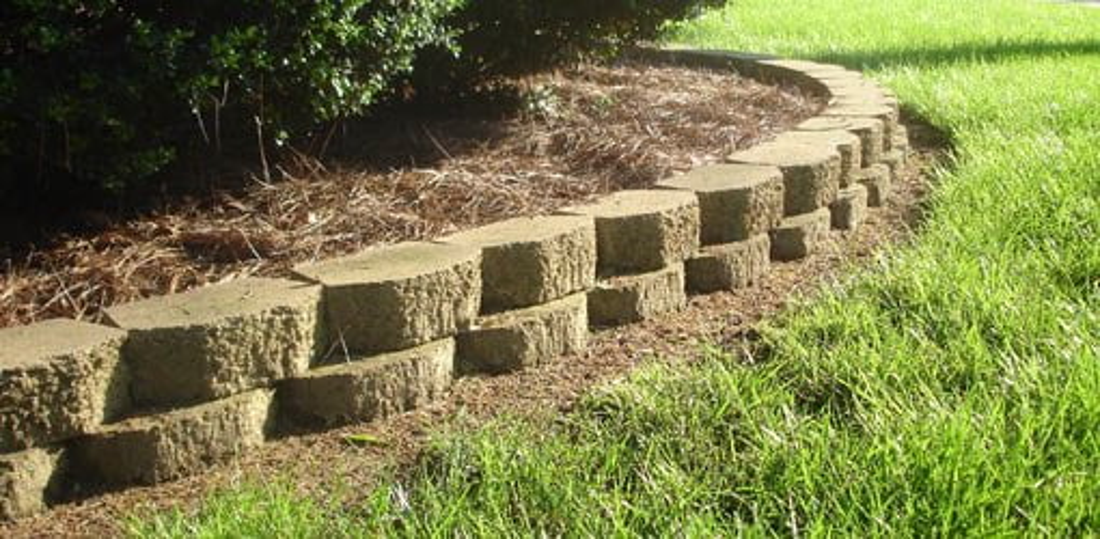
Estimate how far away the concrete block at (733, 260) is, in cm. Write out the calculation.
Opposite edges: (686, 275), (770, 256)
Actual size ≈ 25.8 cm
Size in pixels = √((770 - 686)² + (275 - 256)²) = 86 px
Focal length ≈ 1220 px
Depth = focal length × actual size / size in pixels = 1220 × 25.8 / 86 = 366.0 cm
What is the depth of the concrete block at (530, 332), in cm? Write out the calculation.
Opposite edges: (457, 354), (587, 322)
Actual size ≈ 33.7 cm
Size in pixels = √((587 - 457)² + (354 - 322)²) = 134 px
Depth = focal length × actual size / size in pixels = 1220 × 33.7 / 134 = 306.8 cm
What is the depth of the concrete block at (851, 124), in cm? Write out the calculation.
Opposite edges: (806, 119), (879, 162)
Actual size ≈ 33.1 cm
Size in pixels = √((879 - 806)² + (162 - 119)²) = 85 px
Depth = focal length × actual size / size in pixels = 1220 × 33.1 / 85 = 475.1 cm
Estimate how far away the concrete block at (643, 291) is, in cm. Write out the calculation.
Opposite edges: (588, 307), (685, 286)
Actual size ≈ 27.6 cm
Size in pixels = √((685 - 588)² + (307 - 286)²) = 99 px
Depth = focal length × actual size / size in pixels = 1220 × 27.6 / 99 = 340.1 cm
